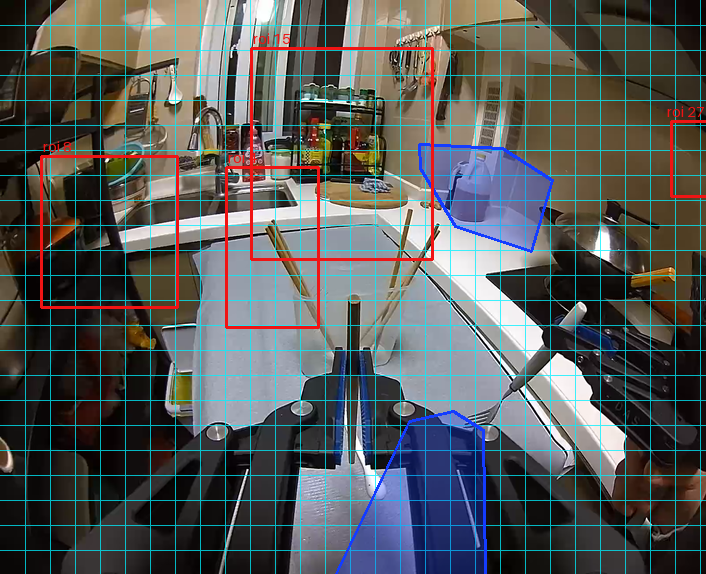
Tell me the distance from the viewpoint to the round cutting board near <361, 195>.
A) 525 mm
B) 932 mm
B
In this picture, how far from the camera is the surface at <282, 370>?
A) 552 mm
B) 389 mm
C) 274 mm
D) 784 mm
B
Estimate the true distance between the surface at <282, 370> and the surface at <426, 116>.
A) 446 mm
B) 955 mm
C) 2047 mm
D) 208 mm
B
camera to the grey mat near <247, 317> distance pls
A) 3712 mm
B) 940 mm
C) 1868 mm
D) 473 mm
D
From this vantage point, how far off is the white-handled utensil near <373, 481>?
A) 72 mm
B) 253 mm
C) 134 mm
B
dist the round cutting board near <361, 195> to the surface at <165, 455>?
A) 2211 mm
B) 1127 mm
B
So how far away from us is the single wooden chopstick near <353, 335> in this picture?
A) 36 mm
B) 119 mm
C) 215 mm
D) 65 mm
B
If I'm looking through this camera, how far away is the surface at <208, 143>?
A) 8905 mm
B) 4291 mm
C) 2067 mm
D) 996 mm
D
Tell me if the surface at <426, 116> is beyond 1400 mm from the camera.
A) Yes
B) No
B
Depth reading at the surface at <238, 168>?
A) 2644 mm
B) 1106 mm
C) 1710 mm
B
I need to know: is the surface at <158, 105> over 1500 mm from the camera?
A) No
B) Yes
A
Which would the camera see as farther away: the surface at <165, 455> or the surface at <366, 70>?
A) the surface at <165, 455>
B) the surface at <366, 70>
B
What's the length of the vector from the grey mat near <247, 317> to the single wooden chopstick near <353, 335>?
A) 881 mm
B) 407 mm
B
